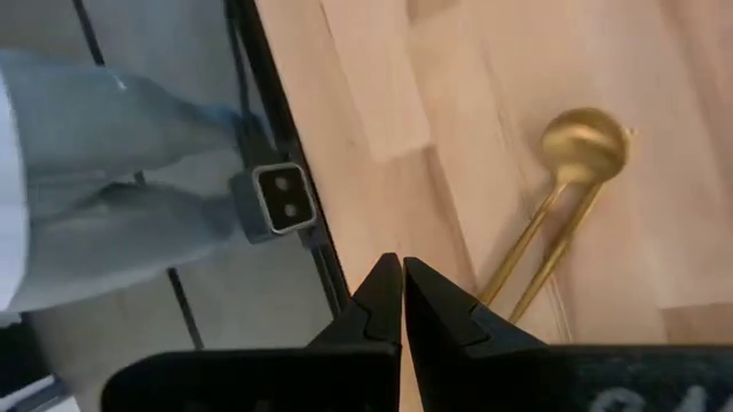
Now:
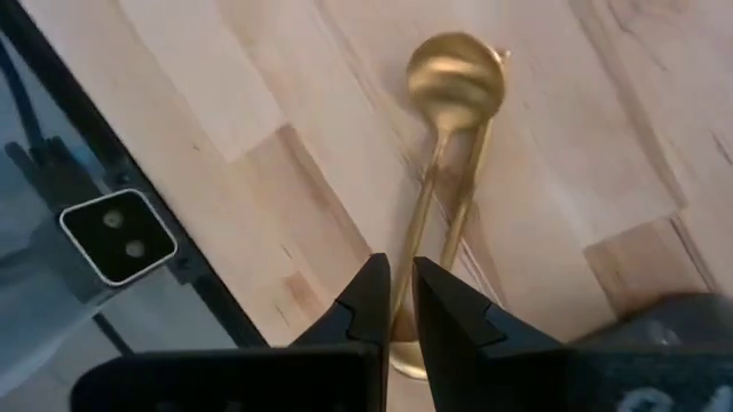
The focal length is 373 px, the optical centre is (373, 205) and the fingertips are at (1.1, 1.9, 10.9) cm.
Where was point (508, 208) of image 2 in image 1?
[600, 258]
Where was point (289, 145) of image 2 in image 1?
[428, 162]
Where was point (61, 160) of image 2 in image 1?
[257, 132]
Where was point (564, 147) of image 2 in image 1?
[664, 220]
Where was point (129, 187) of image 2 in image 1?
[295, 162]
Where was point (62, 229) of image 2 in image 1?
[252, 181]
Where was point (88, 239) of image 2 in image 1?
[266, 193]
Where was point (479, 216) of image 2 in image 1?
[572, 258]
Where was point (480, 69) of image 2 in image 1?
[609, 141]
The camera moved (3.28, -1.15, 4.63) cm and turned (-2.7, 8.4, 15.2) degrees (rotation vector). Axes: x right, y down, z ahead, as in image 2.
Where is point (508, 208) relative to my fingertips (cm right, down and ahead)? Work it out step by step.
In image 1: (600, 258)
Lens distortion: small, but the parallax is too slight for a reliable depth
Depth ≈ 16.8 cm
Right of the camera = (x - centre x) × depth / focal length = (508 - 373) × 16.8 / 373 = 6.1 cm
Down from the camera = (y - centre y) × depth / focal length = (208 - 205) × 16.8 / 373 = 0.1 cm
Offset = (right, down, depth) - fingertips = (6.1, 0.1, 16.8) - (1.1, 1.9, 10.9) = (5.0, -1.8, 5.9) cm
If I closed now, would that point be between the fingertips? no
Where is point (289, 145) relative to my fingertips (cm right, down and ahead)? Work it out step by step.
In image 1: (428, 162)
Lens distortion: small
Without the rotation = (428, 162) rotated by (2.7, -8.4, -15.2) degrees = (358, 139)
Shift in x = 358 - 289 = 69 px
Pixels from centre = 358 - 373 = -15 px
Depth = (focal length × move right - pixels from centre × move ahead) / shift = (373 × 3.28 - (-15) × 4.63) / 69 = (1223.44 - (-69.45)) / 69 = 1292.89 / 69 = 18.7 cm
Right of the camera = (x - centre x) × depth / focal length = (289 - 373) × 18.7 / 373 = -4.2 cm
Down from the camera = (y - centre y) × depth / focal length = (145 - 205) × 18.7 / 373 = -3.0 cm
Offset = (right, down, depth) - fingertips = (-4.2, -3.0, 18.7) - (1.1, 1.9, 10.9) = (-5.3, -4.9, 7.8) cm
If I closed now, would that point be between the fingertips? no
